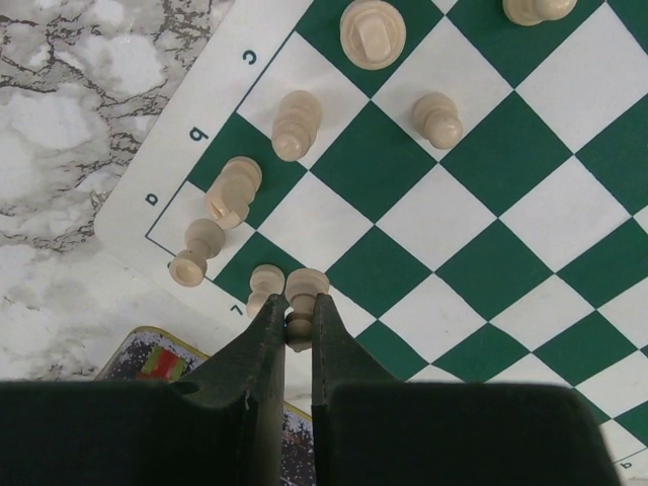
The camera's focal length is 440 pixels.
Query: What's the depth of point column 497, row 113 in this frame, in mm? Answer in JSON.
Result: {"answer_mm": 164}
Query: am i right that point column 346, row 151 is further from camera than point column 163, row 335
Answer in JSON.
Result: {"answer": false}
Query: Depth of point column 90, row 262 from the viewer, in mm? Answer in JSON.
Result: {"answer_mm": 211}
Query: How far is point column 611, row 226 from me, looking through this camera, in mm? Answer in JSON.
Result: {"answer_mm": 184}
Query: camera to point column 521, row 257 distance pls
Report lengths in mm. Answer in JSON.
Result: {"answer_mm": 194}
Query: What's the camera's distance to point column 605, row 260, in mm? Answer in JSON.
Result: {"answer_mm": 193}
